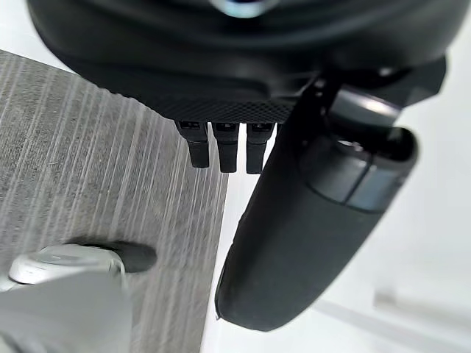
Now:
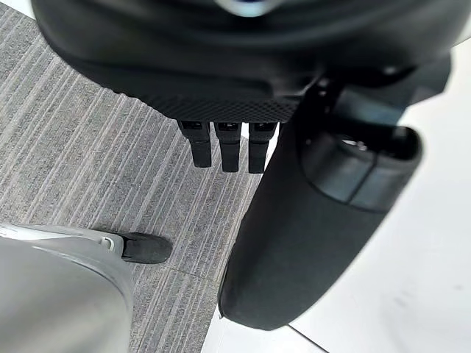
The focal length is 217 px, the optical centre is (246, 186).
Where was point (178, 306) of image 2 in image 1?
[173, 301]
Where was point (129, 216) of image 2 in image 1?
[103, 224]
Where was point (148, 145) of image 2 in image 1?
[107, 147]
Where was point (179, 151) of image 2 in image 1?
[142, 146]
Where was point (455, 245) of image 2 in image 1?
hidden
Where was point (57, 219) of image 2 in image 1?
[27, 241]
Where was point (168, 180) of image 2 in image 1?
[137, 179]
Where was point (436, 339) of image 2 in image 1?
[398, 264]
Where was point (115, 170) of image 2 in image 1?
[78, 179]
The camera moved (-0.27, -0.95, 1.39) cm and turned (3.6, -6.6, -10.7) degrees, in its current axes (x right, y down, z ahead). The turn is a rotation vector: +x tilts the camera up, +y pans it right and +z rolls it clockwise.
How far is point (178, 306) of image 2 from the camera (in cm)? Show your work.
Match in image 1: (173, 301)
Lens distortion: small
With the camera's turn undone = (173, 301) rotated by (-3.6, 6.6, 10.7) degrees = (177, 301)
Parallax in y = 301 - 306 = -5 px, too small to triangulate
Estimated depth ≈ 54.9 cm
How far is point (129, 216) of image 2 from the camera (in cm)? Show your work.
Match in image 1: (103, 224)
Lens distortion: small
With the camera's turn undone = (103, 224) rotated by (-3.6, 6.6, 10.7) degrees = (130, 212)
Parallax in y = 212 - 216 = -4 px, too small to triangulate
Estimated depth ≈ 53.3 cm
